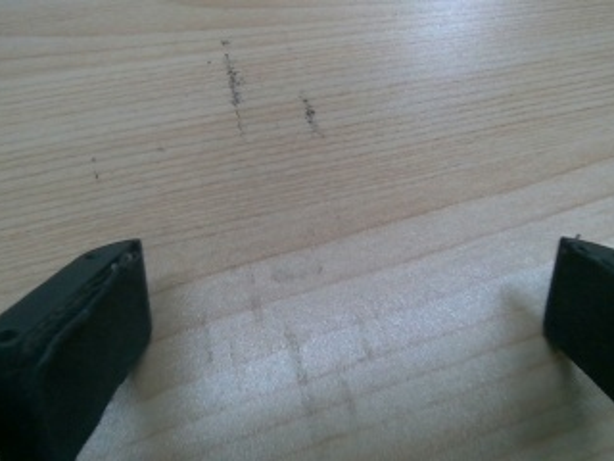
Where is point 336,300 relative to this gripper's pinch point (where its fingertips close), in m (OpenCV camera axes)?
(-0.001, 0.009, -0.013)

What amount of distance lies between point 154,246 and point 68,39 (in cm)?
8.9

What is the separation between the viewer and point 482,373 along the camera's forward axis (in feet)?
0.304

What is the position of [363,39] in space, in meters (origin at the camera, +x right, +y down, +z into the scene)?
(0.019, -0.065, 0.140)

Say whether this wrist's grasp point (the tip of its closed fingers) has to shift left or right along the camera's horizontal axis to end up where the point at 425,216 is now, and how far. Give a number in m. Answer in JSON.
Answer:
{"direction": "right", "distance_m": 0.023}

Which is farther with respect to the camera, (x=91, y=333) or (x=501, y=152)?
(x=501, y=152)

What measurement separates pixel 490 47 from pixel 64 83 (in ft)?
0.459

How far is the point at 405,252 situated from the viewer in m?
0.106

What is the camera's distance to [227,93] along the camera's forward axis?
13.0cm

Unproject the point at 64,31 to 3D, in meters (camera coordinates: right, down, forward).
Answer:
(-0.084, -0.069, 0.143)

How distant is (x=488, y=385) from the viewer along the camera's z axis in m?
0.092

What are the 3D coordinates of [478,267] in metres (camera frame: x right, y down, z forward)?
(0.043, 0.009, 0.104)

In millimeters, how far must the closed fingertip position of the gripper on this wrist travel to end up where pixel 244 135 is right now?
45

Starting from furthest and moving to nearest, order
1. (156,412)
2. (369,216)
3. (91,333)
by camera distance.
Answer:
(369,216) > (156,412) > (91,333)

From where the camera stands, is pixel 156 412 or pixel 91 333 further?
pixel 156 412

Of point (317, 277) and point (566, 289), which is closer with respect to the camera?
point (566, 289)

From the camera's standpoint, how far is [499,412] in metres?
0.089

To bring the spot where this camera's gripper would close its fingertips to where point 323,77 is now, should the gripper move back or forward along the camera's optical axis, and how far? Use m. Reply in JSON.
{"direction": "forward", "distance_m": 0.019}

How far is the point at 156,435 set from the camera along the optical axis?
87 mm

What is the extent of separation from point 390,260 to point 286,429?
46mm

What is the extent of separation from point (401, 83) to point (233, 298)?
0.085 m

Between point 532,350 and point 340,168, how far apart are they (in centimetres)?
6.5

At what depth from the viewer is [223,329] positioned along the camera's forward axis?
0.097m

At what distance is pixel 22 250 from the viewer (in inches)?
4.17

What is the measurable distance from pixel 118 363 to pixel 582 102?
0.145 meters

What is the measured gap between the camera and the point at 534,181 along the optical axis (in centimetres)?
11.5

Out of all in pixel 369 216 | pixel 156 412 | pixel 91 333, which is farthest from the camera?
pixel 369 216
